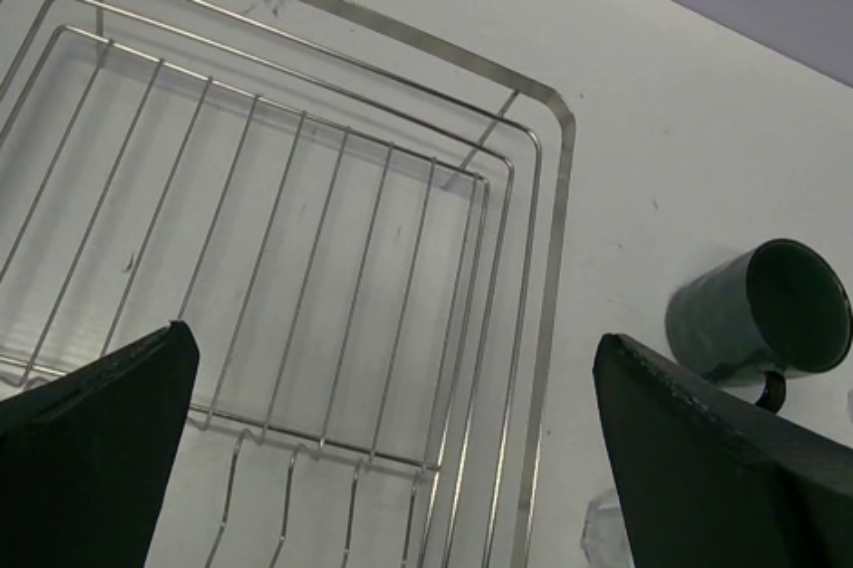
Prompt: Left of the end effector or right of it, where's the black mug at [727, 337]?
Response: right

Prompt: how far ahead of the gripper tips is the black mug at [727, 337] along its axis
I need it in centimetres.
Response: 17.7

